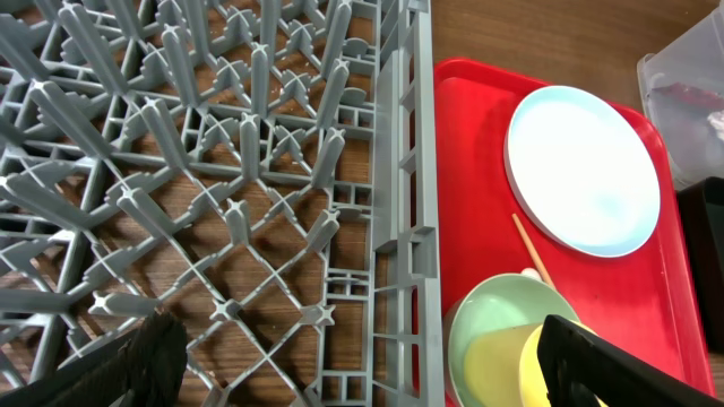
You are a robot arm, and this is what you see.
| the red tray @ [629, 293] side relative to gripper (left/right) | right |
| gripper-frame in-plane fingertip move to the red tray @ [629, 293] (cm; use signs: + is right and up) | 26.4, -16.4 |
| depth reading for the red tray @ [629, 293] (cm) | 35.8 |
